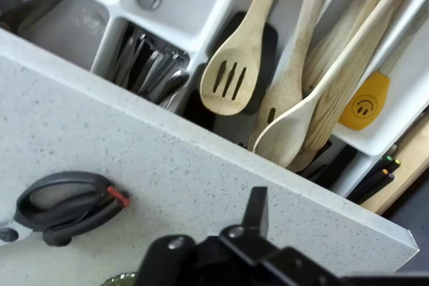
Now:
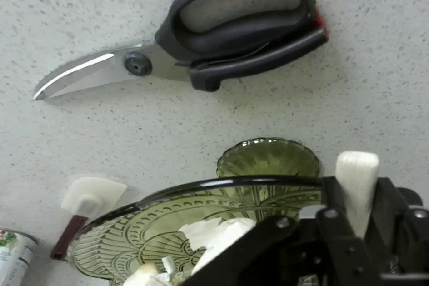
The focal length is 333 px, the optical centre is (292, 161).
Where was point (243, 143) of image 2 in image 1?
[112, 279]
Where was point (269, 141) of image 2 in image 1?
[131, 275]
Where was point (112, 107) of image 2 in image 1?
[3, 263]
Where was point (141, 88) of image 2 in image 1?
[20, 248]
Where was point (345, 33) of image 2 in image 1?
[149, 197]
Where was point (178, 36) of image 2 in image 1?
[25, 214]
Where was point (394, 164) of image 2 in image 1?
hidden
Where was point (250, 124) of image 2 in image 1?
[111, 264]
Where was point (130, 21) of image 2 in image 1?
[1, 207]
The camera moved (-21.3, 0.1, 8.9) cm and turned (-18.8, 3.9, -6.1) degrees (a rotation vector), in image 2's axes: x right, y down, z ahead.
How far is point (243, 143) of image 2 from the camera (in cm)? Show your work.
Same point in image 1: (112, 279)
Lens distortion: small
Corrected for the turn = (112, 279) rotated by (18.8, -3.9, 6.1) degrees = (86, 147)
Disparity in x = 86 − 243 = -157 px
Pixels from centre = 86 − 292 = -206 px
Depth = (focal length × move right − pixels from centre × move ahead) ÷ disparity = (333 × (-21.3) − (-206) × 8.9) ÷ (-157) = (-7092.9 − (-1833.4)) ÷ (-157) = -5259.5 ÷ (-157) = 33.5 cm
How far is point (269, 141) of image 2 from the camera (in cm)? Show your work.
Same point in image 1: (131, 275)
Lens distortion: small
Corrected for the turn = (131, 275) rotated by (18.8, -3.9, 6.1) degrees = (105, 145)
Disparity in x = 105 − 269 = -164 px
Pixels from centre = 105 − 292 = -187 px
Depth = (focal length × move right − pixels from centre × move ahead) ÷ disparity = (333 × (-21.3) − (-187) × 8.9) ÷ (-164) = (-7092.9 − (-1664.3)) ÷ (-164) = -5428.6 ÷ (-164) = 33.1 cm
